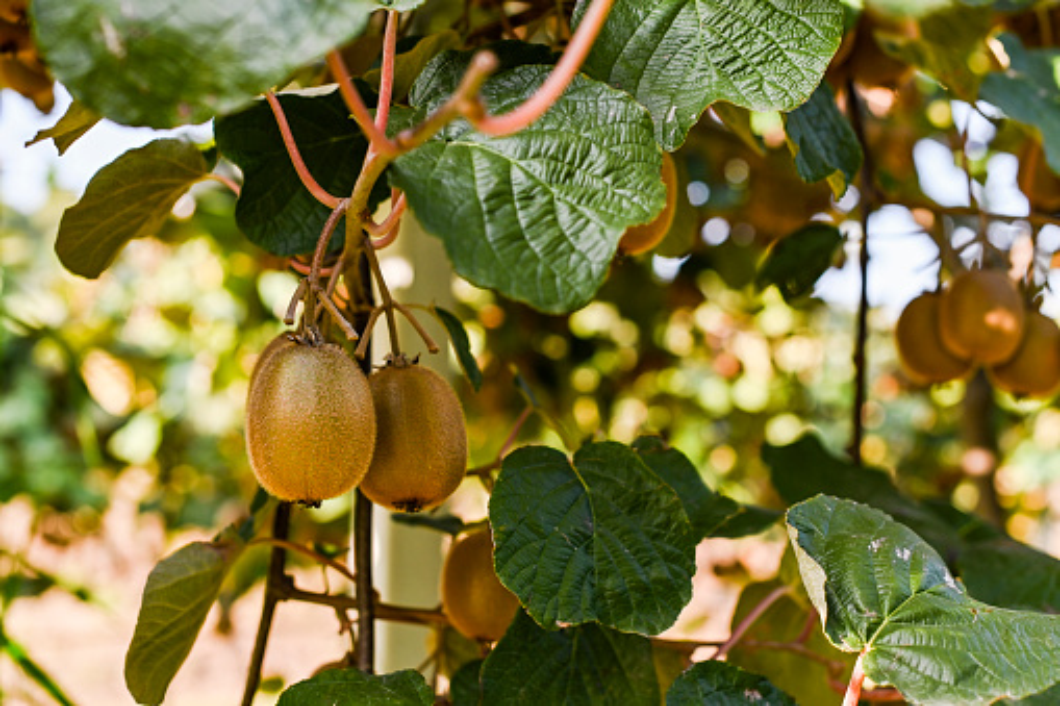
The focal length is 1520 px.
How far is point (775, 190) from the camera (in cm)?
144.7
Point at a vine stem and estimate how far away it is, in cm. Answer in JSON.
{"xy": [865, 275], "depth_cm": 104.6}
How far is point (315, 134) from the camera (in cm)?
69.2
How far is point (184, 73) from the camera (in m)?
0.49
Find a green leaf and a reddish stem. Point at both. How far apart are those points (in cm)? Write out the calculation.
Green leaf: pixel (536, 186), depth: about 55.9 cm
Reddish stem: pixel (388, 71), depth: about 55.7 cm
Gap in the image plane: about 6.9 cm
Depth gap = 55.9 - 55.7 = 0.2 cm
Total distance = sqrt(gap in the image plane^2 + depth gap^2) = sqrt(6.9^2 + 0.2^2) = 6.9 cm
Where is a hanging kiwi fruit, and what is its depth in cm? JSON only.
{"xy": [309, 421], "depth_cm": 60.2}
